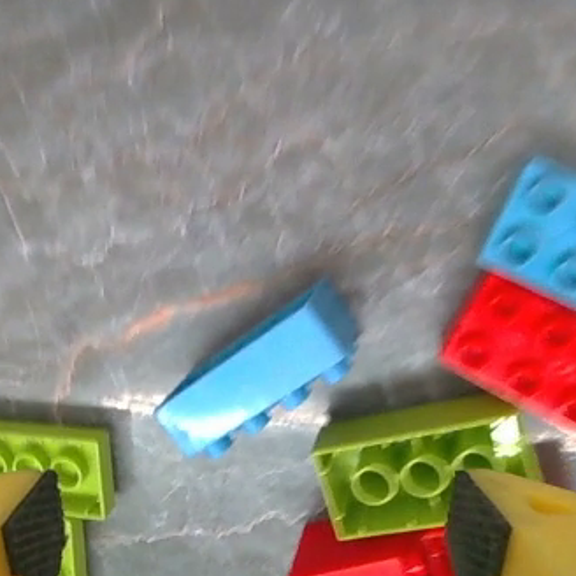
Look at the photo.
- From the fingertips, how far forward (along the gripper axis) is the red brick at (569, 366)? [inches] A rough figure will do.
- It's 4 inches.
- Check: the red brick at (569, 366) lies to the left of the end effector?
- no
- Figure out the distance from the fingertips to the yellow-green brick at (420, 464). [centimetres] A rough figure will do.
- The gap is 14 centimetres.
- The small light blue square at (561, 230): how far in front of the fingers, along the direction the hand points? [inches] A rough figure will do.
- It's 4 inches.
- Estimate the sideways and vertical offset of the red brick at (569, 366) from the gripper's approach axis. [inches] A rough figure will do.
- It's 4 inches to the right and 2 inches down.
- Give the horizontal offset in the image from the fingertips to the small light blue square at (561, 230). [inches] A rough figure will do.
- Roughly 3 inches to the right.
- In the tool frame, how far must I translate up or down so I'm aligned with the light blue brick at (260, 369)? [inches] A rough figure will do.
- Shift 2 inches down.
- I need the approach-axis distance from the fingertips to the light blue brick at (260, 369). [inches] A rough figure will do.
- 4 inches.
